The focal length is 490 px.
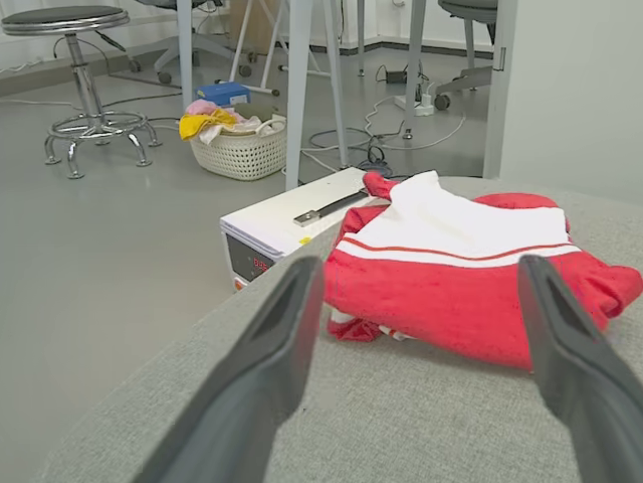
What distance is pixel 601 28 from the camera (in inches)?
23.37

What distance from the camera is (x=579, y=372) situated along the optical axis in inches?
2.72

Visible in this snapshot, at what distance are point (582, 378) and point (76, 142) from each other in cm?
175.1

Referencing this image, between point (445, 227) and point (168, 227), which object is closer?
point (445, 227)

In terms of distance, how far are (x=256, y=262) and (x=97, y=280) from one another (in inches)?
18.35

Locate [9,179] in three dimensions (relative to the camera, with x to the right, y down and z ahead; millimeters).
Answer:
(-987, -198, 1709)

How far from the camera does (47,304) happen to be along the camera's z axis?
109.8cm

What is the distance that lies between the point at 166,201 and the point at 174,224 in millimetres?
144

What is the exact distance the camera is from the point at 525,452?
232 mm

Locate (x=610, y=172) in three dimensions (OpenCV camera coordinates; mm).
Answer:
(425, -103, 665)

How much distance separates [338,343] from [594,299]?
0.16m

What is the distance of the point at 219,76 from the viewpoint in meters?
2.64

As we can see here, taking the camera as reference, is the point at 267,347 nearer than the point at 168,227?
Yes

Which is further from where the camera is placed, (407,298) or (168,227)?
(168,227)

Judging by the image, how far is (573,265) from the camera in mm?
274

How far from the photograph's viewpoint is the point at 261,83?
7.614ft

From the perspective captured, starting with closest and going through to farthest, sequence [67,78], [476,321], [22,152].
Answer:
[476,321]
[22,152]
[67,78]

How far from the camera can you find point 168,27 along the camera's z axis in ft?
10.15

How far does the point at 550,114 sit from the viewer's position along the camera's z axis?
0.69 m

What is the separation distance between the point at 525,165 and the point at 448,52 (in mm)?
2532

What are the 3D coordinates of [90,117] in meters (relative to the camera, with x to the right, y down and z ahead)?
(-0.718, -0.393, 1.658)

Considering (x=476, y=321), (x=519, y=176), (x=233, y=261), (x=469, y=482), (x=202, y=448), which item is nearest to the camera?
(x=202, y=448)

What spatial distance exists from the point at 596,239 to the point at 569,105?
370mm
